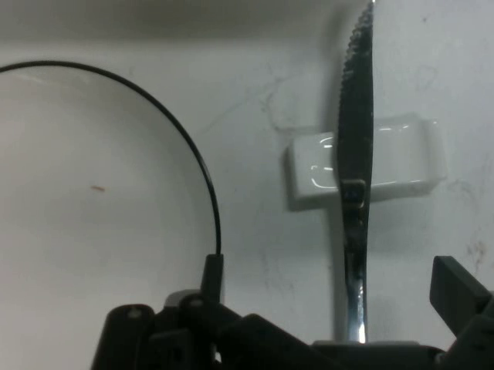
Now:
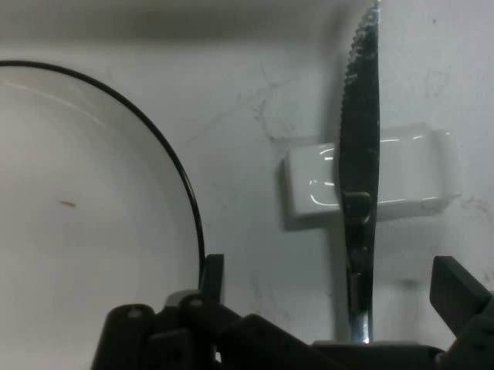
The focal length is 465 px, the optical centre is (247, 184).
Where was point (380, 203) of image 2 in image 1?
[373, 186]
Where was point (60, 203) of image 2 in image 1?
[88, 188]
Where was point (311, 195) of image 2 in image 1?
[312, 179]
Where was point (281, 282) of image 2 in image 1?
[286, 256]
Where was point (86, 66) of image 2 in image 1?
[108, 64]
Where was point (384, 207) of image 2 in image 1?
[377, 189]
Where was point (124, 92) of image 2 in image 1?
[144, 87]
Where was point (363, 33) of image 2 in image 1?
[359, 33]
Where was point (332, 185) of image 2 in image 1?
[331, 170]
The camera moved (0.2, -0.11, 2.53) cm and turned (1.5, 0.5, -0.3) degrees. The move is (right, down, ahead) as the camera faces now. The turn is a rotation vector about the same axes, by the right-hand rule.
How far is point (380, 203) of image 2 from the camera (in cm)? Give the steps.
In image 1: (373, 186)
Lens distortion: small
With the camera's turn undone = (373, 186) rotated by (-1.5, -0.5, 0.3) degrees = (369, 199)
Parallax in x = 369 − 380 = -11 px
Pixels from centre = 369 − 247 = 122 px
Depth = (focal length × move right − pixels from centre × move ahead) ÷ parallax = (465 × 0.2 − 122 × 2.53) ÷ (-11) = (93 − 308.66) ÷ (-11) = -215.66 ÷ (-11) = 19.6 cm
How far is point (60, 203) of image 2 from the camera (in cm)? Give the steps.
In image 1: (88, 188)
Lens distortion: small
With the camera's turn undone = (88, 188) rotated by (-1.5, -0.5, 0.3) degrees = (83, 199)
Parallax in x = 83 − 60 = 23 px
Pixels from centre = 83 − 247 = -164 px
Depth = (focal length × move right − pixels from centre × move ahead) ÷ parallax = (465 × 0.2 − (-164) × 2.53) ÷ 23 = (93 − (-414.92)) ÷ 23 = 507.92 ÷ 23 = 22.1 cm
